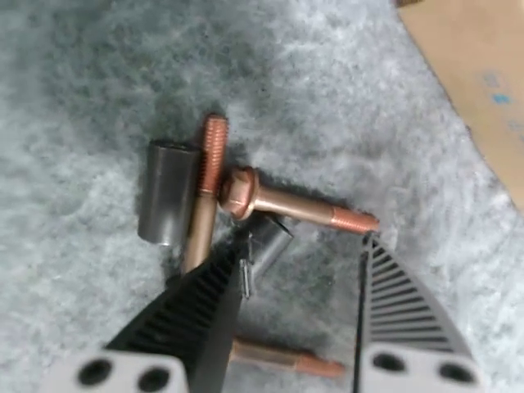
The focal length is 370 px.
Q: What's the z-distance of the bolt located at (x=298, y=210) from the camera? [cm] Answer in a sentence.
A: The estimated depth of the bolt located at (x=298, y=210) from the camera is 14.8cm.
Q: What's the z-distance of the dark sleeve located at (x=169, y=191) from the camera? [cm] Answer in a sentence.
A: The estimated depth of the dark sleeve located at (x=169, y=191) from the camera is 12.6cm.
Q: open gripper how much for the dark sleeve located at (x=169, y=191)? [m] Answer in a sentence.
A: Side to side, the width of the dark sleeve located at (x=169, y=191) is about 0.017m.
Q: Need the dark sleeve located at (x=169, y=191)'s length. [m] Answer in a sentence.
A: Tip to tip, the dark sleeve located at (x=169, y=191) measures about 0.036m.
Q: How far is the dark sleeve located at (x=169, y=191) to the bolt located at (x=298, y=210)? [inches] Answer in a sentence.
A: The actual distance between the dark sleeve located at (x=169, y=191) and the bolt located at (x=298, y=210) is close to 2.0in.
